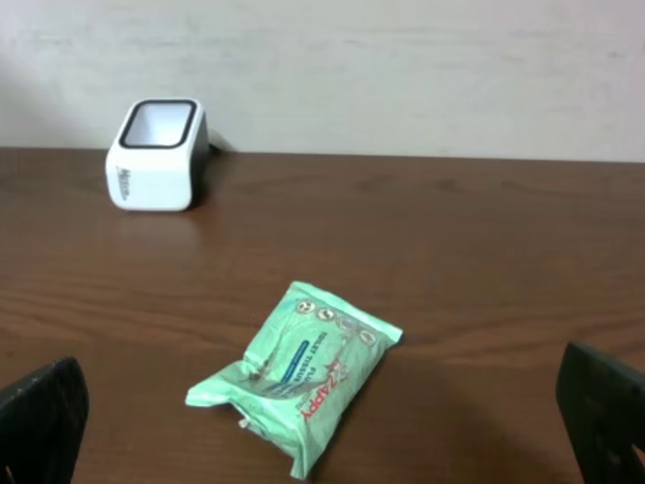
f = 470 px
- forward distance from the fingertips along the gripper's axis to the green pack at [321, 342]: 159 mm
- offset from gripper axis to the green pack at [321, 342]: 5 mm right, 114 mm down
